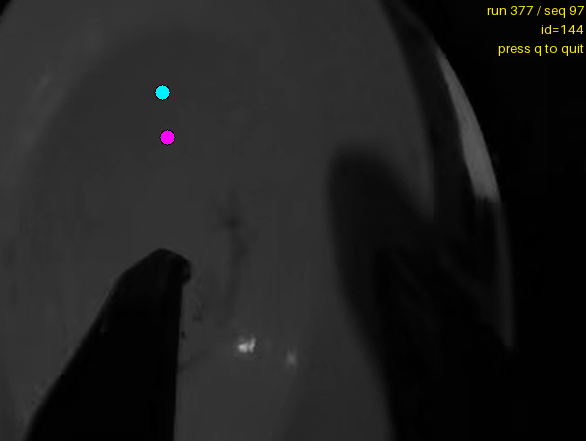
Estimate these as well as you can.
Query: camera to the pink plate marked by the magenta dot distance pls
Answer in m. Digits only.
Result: 0.195
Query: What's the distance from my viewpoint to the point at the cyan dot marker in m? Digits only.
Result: 0.199
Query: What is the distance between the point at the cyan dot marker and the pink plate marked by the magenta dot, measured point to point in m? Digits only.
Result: 0.014
